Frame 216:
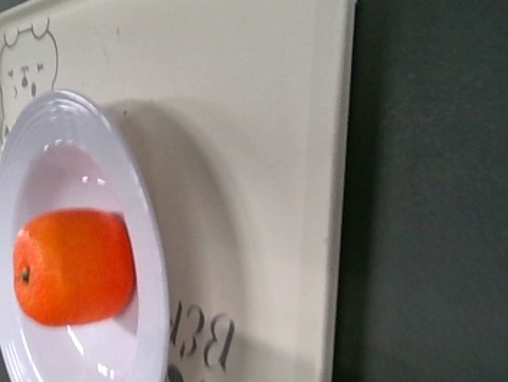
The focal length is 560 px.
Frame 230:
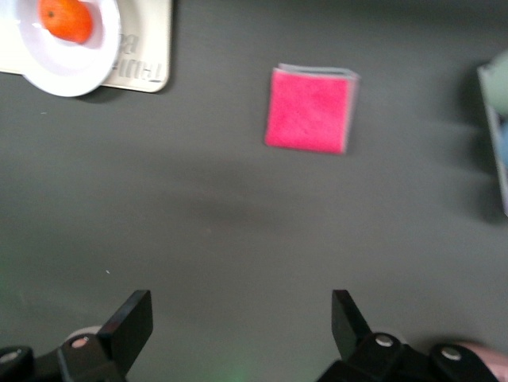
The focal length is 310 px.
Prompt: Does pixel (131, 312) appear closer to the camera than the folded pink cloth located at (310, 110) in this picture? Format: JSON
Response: {"estimate": true}

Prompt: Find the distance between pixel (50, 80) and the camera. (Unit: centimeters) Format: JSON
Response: {"estimate_cm": 53.9}

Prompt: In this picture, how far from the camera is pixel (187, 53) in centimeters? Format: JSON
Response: {"estimate_cm": 48.8}

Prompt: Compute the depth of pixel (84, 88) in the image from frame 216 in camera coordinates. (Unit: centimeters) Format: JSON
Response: {"estimate_cm": 36.1}

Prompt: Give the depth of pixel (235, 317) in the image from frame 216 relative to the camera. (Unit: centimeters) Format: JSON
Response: {"estimate_cm": 26.1}

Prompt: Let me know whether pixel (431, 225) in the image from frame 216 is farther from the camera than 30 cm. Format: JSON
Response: {"estimate": false}

